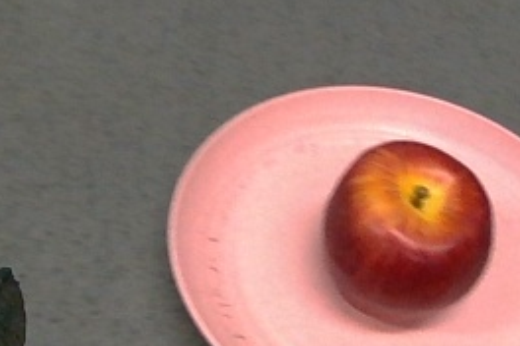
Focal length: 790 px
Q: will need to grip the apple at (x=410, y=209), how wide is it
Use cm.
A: 7.4 centimeters
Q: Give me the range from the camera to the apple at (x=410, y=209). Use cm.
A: 34.5 centimeters
